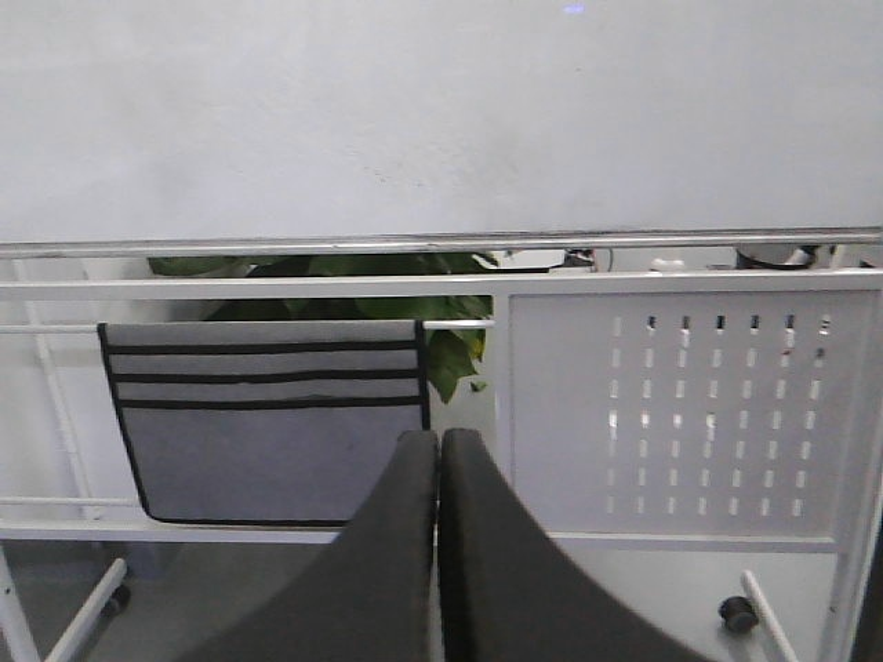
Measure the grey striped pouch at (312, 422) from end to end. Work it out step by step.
True size ≈ 40.1 cm
Edge pixels: (120, 424), (427, 421)
Apparent size = √((427 - 120)² + (424 - 421)²) = 307 px
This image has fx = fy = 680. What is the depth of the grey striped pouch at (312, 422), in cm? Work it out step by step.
Depth = focal length · true size / apparent size = 680 · 40.1 / 307 = 88.8 cm
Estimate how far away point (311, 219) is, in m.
0.790
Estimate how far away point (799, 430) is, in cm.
84.9
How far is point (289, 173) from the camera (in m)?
0.770
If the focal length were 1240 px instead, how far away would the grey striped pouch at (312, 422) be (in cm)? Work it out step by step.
Depth = focal length · true size / apparent size = 1240 · 40.1 / 307 = 162.0 cm
